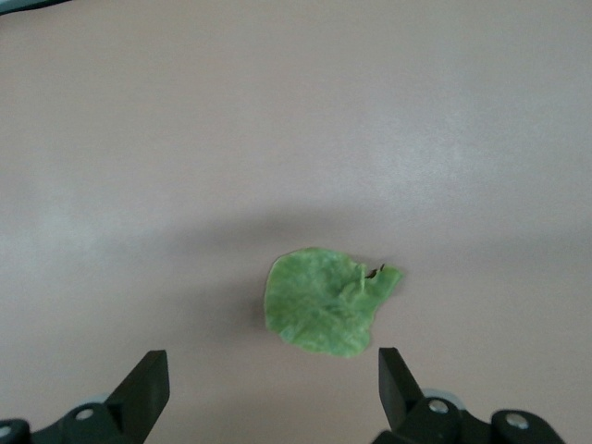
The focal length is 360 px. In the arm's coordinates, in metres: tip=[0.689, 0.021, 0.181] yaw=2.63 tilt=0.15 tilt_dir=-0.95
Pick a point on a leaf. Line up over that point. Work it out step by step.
Leaf: pixel (324, 301)
Going straight down, the gripper lands at: (311, 274)
Error right in the picture ≈ 0.012 m
Error up in the picture ≈ -0.026 m
Picture right, in the arm's axes = (cos(yaw), sin(yaw)) = (cos(2.63), sin(2.63)) = (-0.872, 0.490)
Picture up, in the arm's axes = (-sin(yaw), cos(yaw)) = (-0.490, -0.872)
Move = error right × picture right + error up × picture up = 0.012 × (-0.872, 0.490) + (-0.026) × (-0.490, -0.872) = (0.002, 0.029) m
New position = tip + move = (0.689, 0.021) + (0.002, 0.029) = (0.691, 0.050) m
Length of the move = √(0.002² + 0.029²) = 0.029 m
Lined up before the move (within 0.02 m)? 0.029 ≥ 0.02, so no
